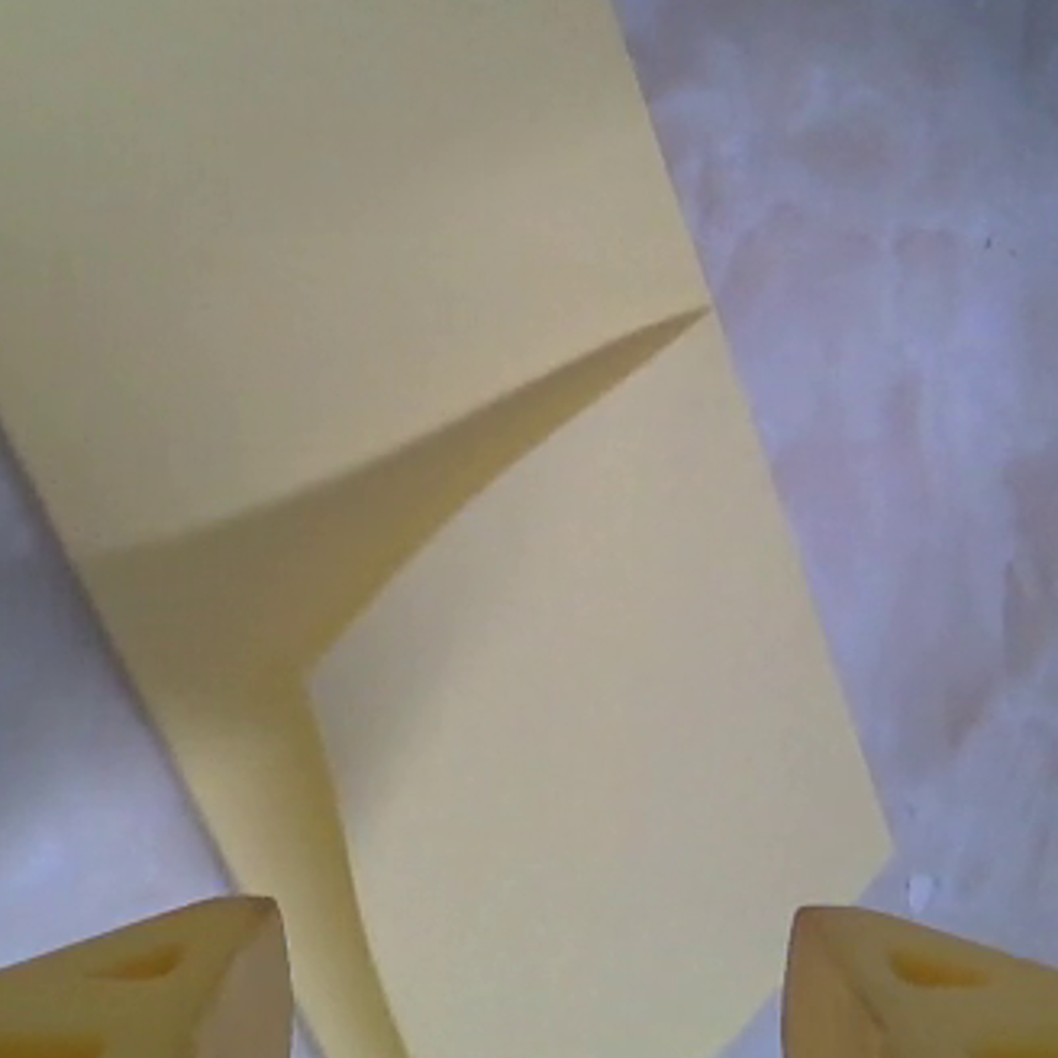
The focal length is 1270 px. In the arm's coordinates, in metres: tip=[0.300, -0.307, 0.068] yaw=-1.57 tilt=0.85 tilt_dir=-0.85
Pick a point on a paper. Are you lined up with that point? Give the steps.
Paper: pixel (214, 33)
Spot straight below the gripper: (211, 851)
Gap right in the picture ≈ -0.004 m
Gap up in the picture ≈ 0.087 m
Picture right, in the arm's axes = (cos(yaw), sin(yaw)) = (cos(-1.57), sin(-1.57)) = (0.001, -1.000)
Picture up, in the arm's axes = (-sin(yaw), cos(yaw)) = (1.000, 0.001)
Move = gap right * picture right + gap up * picture up = -0.004 * (0.001, -1.000) + 0.087 * (1.000, 0.001) = (0.087, 0.004) m
New position = tip + move = (0.300, -0.307) + (0.087, 0.004) = (0.387, -0.303) m
Distance to move = sqrt(0.087^2 + 0.004^2) = 0.087 m
Lined up (within 0.02 m)? 0.087 >= 0.02, so no
